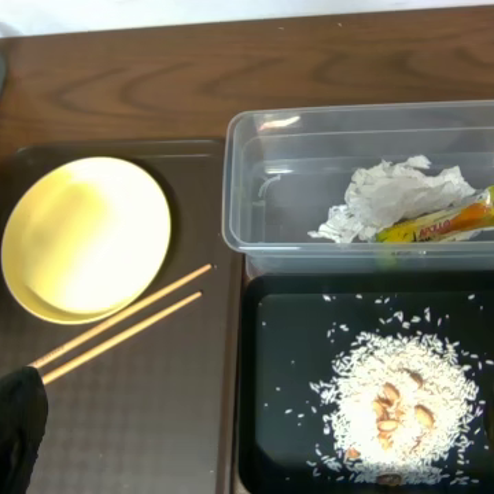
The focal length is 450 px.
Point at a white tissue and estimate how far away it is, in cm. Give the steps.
Position in the image: (393, 192)
Opposite edges: (372, 168), (395, 222)
Size in pixels = √((395 − 372)² + (222 − 168)²) = 59 px
Real size ≈ 6.1 cm
Depth = focal length × real size ÷ size in pixels = 450 × 6.1 ÷ 59 = 46.5 cm
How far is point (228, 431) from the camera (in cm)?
40.2
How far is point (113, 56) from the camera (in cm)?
57.2
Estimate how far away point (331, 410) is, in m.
0.398
